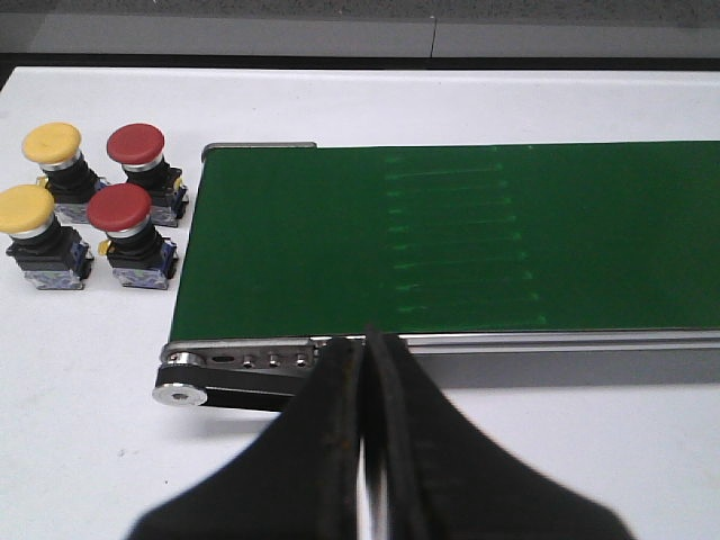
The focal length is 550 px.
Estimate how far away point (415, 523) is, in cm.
6.3
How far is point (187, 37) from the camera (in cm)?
53.9
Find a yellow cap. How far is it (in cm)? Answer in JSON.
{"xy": [51, 143], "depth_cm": 37.8}
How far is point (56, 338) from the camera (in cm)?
37.3
